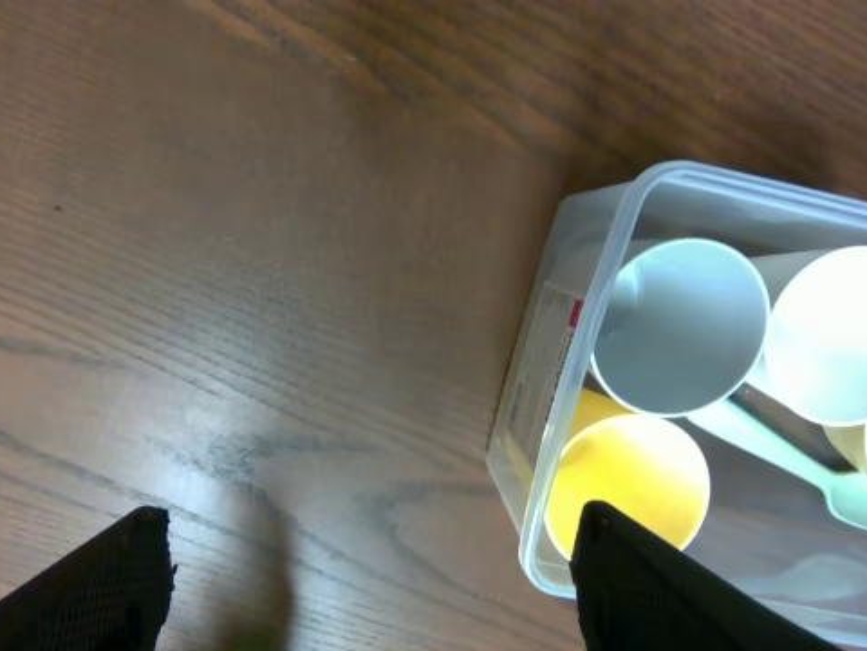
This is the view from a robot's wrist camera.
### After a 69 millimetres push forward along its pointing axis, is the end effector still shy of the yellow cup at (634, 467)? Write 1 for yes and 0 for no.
1

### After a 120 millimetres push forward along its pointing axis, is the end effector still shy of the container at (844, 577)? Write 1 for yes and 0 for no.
1

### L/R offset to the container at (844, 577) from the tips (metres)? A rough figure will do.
Estimate: 0.32 metres to the right.

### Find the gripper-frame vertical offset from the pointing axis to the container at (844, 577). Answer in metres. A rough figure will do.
The TCP, moving up or down in the end effector's frame to center on the container at (844, 577), needs to go 0.24 metres down.

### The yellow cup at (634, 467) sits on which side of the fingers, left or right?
That's right.

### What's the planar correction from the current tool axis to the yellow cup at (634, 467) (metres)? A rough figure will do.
It's 0.13 metres to the right and 0.11 metres down in the gripper's frame.

